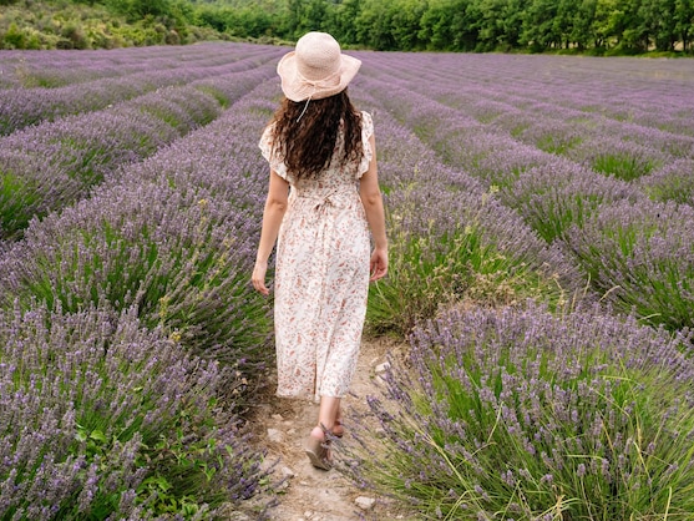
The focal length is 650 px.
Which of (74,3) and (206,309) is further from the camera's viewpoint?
(74,3)

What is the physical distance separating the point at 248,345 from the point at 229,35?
60.7m

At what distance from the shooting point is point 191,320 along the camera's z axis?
251cm

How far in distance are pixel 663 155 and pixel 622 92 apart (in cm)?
1095

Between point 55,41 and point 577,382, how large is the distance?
76.7ft

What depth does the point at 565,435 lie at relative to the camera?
1775 mm

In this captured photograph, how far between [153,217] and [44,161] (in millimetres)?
1931

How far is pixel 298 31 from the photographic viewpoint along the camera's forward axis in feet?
230

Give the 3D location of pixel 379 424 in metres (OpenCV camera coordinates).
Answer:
(0.13, 0.66, 2.66)

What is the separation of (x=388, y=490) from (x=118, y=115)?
595 centimetres

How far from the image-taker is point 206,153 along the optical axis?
15.8 ft

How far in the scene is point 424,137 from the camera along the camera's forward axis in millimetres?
9344

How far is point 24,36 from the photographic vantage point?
1939 centimetres

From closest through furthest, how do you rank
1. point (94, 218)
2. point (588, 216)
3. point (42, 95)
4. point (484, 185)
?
point (94, 218), point (588, 216), point (484, 185), point (42, 95)

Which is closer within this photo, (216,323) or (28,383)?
(28,383)

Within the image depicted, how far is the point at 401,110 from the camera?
1191 cm

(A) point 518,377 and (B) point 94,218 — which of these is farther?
(B) point 94,218

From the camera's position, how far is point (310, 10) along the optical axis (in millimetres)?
71810

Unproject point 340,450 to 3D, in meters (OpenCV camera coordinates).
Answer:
(-0.02, 0.60, 2.08)

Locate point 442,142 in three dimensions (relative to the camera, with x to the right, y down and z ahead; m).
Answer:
(1.20, -1.47, 8.21)

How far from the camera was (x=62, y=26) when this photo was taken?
2349 cm

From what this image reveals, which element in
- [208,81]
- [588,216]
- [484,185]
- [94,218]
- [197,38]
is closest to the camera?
[94,218]

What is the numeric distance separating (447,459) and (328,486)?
65cm
